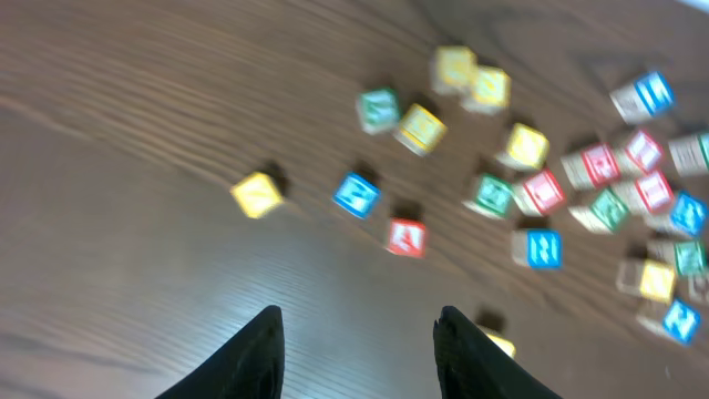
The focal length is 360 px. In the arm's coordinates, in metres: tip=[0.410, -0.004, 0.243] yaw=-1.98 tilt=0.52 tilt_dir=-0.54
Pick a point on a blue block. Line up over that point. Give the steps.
Blue block: at (543, 238)
Spot straight below the gripper: (335, 249)
Error right in the image ≈ 0.187 m
Error up in the image ≈ 0.013 m
Image right, in the arm's axes = (cos(yaw), sin(yaw)) = (cos(-1.98), sin(-1.98)) = (-0.398, -0.917)
Image up, in the arm's axes = (-sin(yaw), cos(yaw)) = (0.917, -0.398)
Move = error right · image right + error up · image up = 0.187 · (-0.398, -0.917) + 0.013 · (0.917, -0.398) = (-0.063, -0.177) m
Target = tip + move = (0.410, -0.004) + (-0.063, -0.177) = (0.347, -0.181) m
Distance to move = √((-0.063)² + (-0.177)²) = 0.188 m
Lined up to begin with (within 0.02 m)? 0.188 ≥ 0.02, so no
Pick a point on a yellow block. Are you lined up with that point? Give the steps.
Yellow block: at (257, 195)
Spot straight below the gripper: (335, 249)
Error right in the image ≈ -0.069 m
Error up in the image ≈ 0.049 m
Image right, in the arm's axes = (cos(yaw), sin(yaw)) = (cos(-1.98), sin(-1.98)) = (-0.398, -0.917)
Image up, in the arm's axes = (-sin(yaw), cos(yaw)) = (0.917, -0.398)
Move = error right · image right + error up · image up = -0.069 · (-0.398, -0.917) + 0.049 · (0.917, -0.398) = (0.072, 0.044) m
Target = tip + move = (0.410, -0.004) + (0.072, 0.044) = (0.482, 0.040) m
Distance to move = √(0.072² + 0.044²) = 0.084 m
Lined up (within 0.02 m)? 0.084 ≥ 0.02, so no
